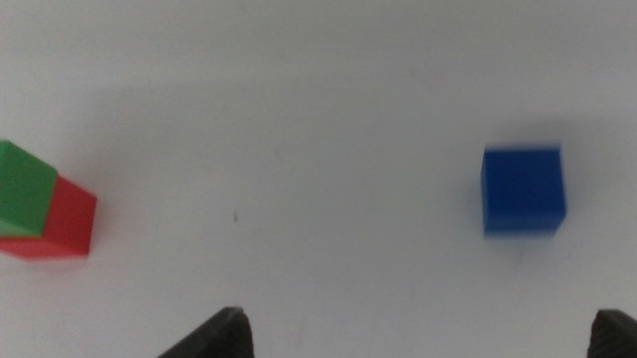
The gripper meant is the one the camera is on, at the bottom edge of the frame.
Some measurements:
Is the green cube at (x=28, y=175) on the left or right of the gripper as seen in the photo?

Left.

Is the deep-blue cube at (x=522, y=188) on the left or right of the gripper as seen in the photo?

Right.

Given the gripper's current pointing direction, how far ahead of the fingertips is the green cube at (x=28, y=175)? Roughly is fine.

0.24 meters.

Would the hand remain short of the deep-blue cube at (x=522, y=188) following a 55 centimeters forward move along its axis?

No.

